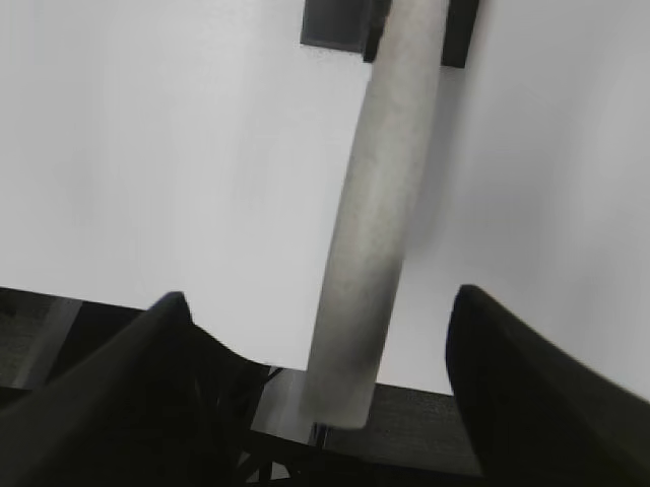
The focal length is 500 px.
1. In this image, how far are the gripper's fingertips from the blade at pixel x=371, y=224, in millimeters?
Approx. 29 millimeters.
